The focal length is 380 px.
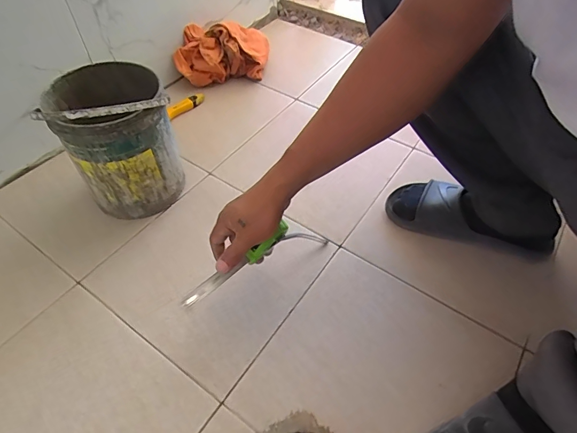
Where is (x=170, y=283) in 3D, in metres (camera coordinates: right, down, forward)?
(-0.186, 0.105, 0.597)

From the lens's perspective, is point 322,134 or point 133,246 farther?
point 133,246

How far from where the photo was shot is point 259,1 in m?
1.067

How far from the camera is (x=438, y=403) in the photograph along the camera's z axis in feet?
1.601

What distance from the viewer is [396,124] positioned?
1.453ft

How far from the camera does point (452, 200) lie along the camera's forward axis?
61.9cm

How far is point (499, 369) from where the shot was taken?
1.680 feet

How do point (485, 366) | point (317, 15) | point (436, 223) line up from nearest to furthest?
point (485, 366)
point (436, 223)
point (317, 15)

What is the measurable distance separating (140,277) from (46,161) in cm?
36.2

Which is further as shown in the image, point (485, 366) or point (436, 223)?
point (436, 223)

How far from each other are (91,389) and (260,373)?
221 mm

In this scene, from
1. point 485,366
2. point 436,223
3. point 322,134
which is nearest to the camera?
point 322,134

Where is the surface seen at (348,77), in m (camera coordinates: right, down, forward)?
(0.069, -0.161, 0.438)

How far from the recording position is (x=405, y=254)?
62.7 centimetres

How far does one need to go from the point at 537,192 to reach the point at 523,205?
0.082ft

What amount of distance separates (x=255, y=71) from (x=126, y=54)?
292 millimetres

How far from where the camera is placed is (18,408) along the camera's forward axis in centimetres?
47.6

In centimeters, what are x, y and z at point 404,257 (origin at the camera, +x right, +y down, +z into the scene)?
(19.1, 6.8, 62.3)

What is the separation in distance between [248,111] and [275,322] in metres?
0.535

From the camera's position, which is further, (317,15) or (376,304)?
(317,15)

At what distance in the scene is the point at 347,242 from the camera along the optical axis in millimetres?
649

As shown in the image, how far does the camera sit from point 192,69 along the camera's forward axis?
0.926 metres

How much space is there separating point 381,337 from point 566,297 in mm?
301
